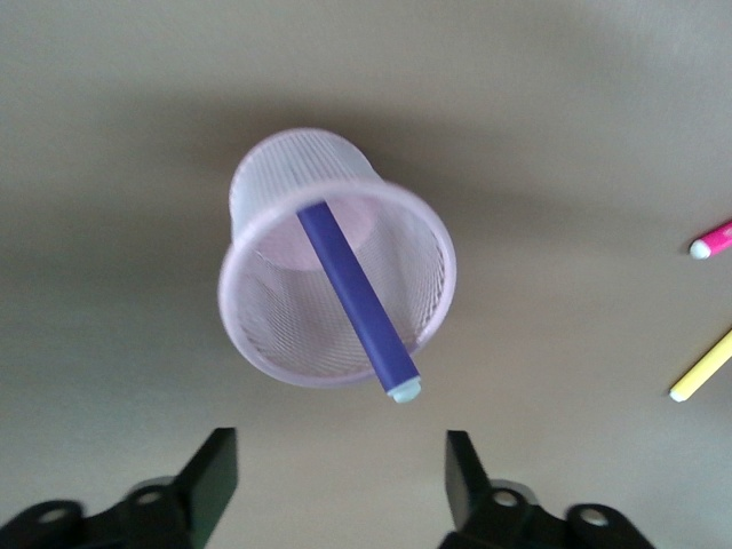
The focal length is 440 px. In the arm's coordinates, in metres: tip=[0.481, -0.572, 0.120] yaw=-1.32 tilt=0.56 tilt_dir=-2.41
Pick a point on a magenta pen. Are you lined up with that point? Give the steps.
Magenta pen: pixel (715, 240)
Going straight down, the gripper lands at: (325, 390)
Gap right in the picture ≈ 0.322 m
Gap up in the picture ≈ -0.024 m (measured parallel to the ground, though from here the point appears above the landing spot)
Picture right, in the arm's axes = (cos(yaw), sin(yaw)) = (cos(-1.32), sin(-1.32)) = (0.248, -0.969)
Picture up, in the arm's axes = (-sin(yaw), cos(yaw)) = (0.969, 0.248)
Move = gap right * picture right + gap up * picture up = 0.322 * (0.248, -0.969) + (-0.024) * (0.969, 0.248) = (0.057, -0.318) m
Goal = tip + move = (0.481, -0.572) + (0.057, -0.318) = (0.538, -0.890) m
Length of the move = sqrt(0.057^2 + (-0.318)^2) = 0.323 m
Lined up (within 0.02 m)? 0.323 >= 0.02, so no
